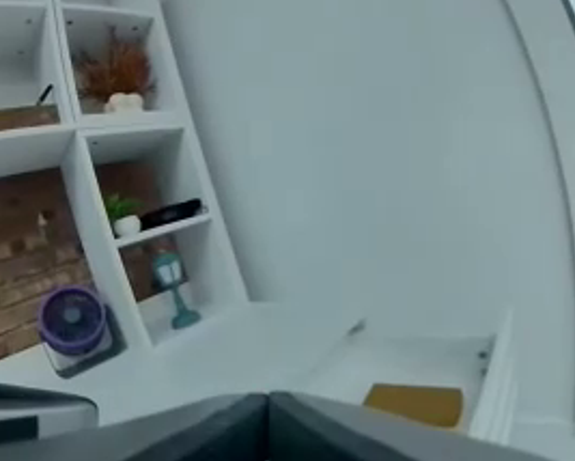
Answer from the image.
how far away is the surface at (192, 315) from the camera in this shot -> 75.1 centimeters
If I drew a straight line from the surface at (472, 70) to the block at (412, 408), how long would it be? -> 58.7 centimeters
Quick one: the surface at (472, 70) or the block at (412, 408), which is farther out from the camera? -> the surface at (472, 70)
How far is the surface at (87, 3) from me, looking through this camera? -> 81.3 centimeters
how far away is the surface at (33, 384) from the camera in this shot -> 58.0 centimeters
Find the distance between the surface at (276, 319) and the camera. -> 67.3 centimeters
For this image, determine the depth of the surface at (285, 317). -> 67.6 centimeters
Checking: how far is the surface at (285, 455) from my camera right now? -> 9.0 centimeters
